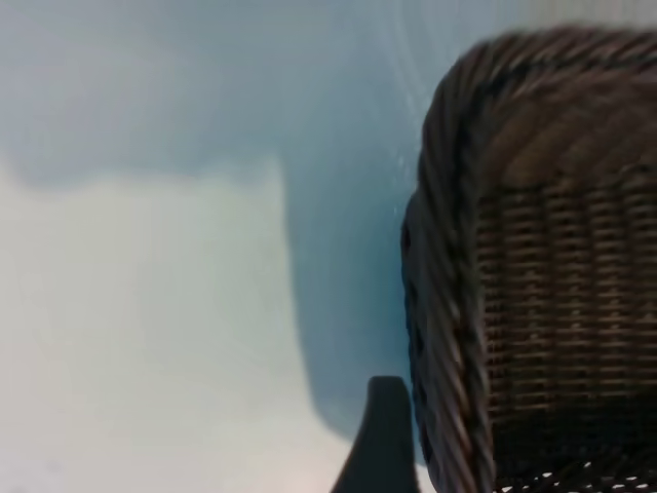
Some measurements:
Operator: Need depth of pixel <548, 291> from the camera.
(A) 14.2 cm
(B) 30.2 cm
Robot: B
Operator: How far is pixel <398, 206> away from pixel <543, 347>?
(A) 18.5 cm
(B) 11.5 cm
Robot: B
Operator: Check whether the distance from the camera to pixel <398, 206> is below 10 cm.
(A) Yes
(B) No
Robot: B
